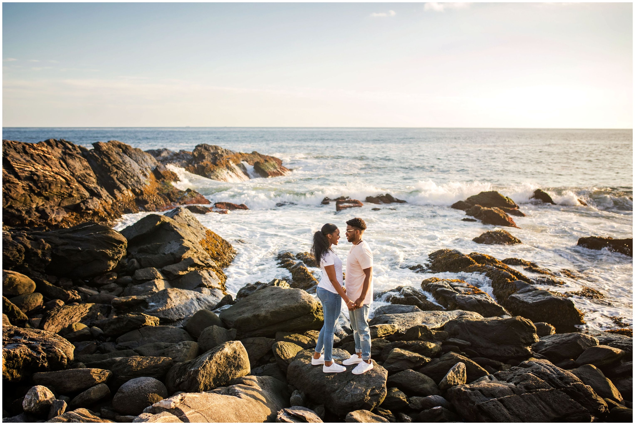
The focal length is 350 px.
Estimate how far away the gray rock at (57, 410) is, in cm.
410.9
